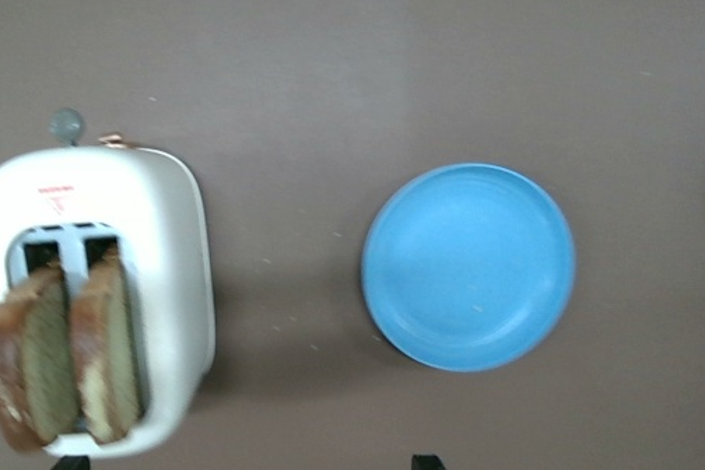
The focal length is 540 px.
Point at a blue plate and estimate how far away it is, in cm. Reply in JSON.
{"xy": [470, 249], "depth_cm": 52.4}
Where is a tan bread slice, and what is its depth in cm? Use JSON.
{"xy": [28, 354], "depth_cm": 31.6}
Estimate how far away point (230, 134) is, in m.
0.513
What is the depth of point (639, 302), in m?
0.540
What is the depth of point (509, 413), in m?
0.556
